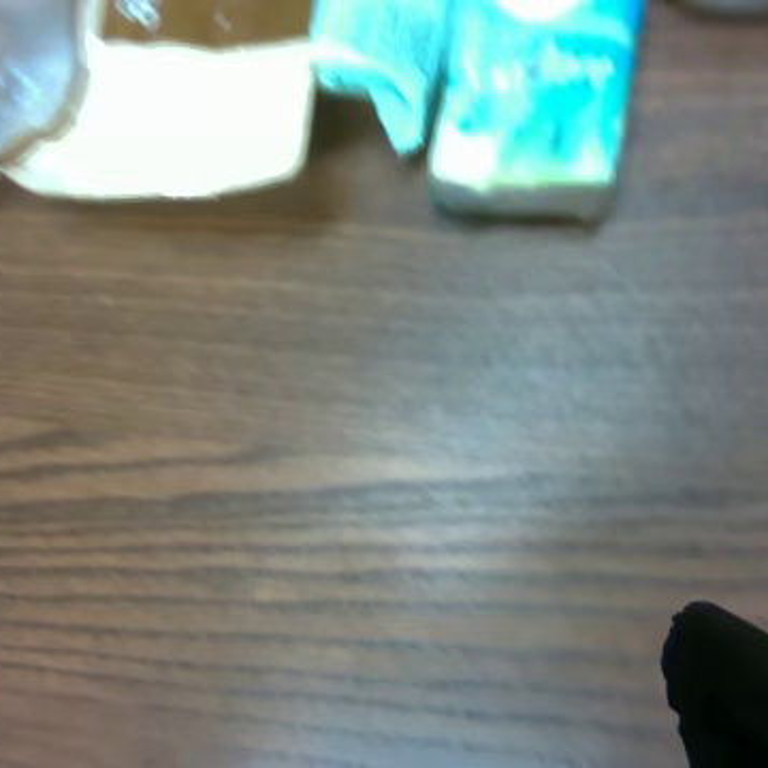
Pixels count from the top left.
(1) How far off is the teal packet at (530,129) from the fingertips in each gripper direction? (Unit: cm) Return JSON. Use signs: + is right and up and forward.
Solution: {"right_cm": 5.2, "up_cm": 5.6, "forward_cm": 12.7}
